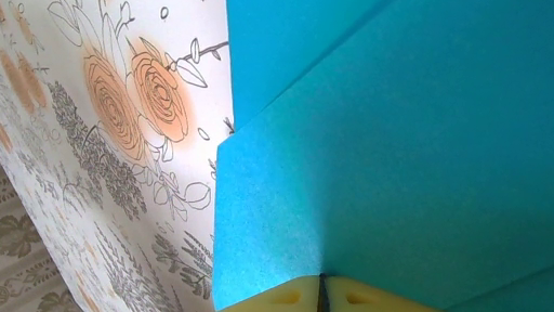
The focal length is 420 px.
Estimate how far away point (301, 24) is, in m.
0.07
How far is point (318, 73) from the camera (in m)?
0.07
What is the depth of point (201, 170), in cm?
11.5
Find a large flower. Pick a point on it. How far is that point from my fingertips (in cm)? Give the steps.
Where the fingertips would meet: pixel (328, 293), depth: about 9.3 cm
Large flower: pixel (115, 107), depth: about 14.3 cm
Ahead = object depth - fingertip depth = 14.3 - 9.3 = 5.0 cm
Right of the fingertips: about -7.2 cm
Down from the fingertips: about -4.4 cm
Total distance = sqrt(ahead^2 + right^2 + down^2) = sqrt(5.0^2 + (-7.2)^2 + (-4.4)^2) = 9.8 cm
